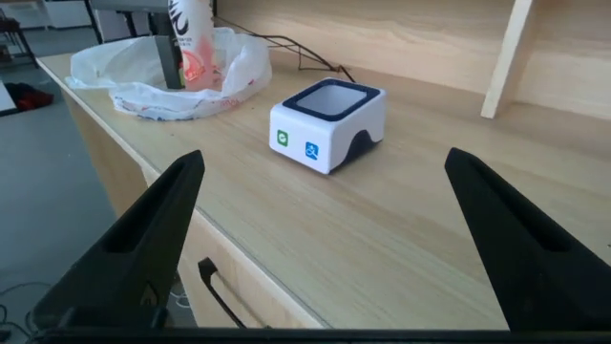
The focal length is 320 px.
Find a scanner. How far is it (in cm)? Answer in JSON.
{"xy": [329, 124], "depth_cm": 30.7}
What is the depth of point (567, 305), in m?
0.064
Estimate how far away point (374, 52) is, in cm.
63.9
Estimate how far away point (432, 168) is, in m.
0.328
